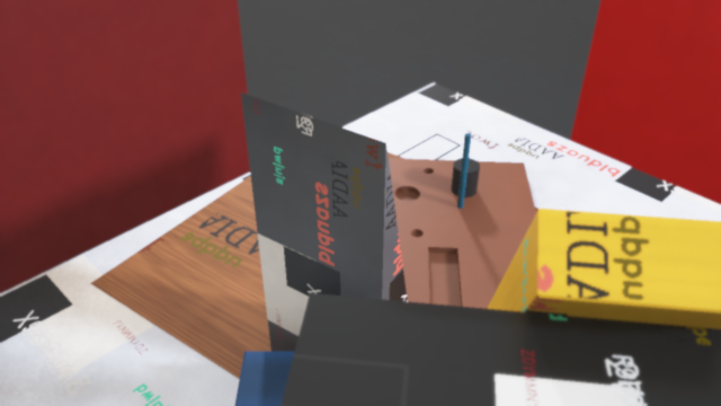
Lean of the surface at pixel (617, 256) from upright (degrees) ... 58
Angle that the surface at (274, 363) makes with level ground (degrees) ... 0
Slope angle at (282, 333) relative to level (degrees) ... 90
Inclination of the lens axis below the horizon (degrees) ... 37
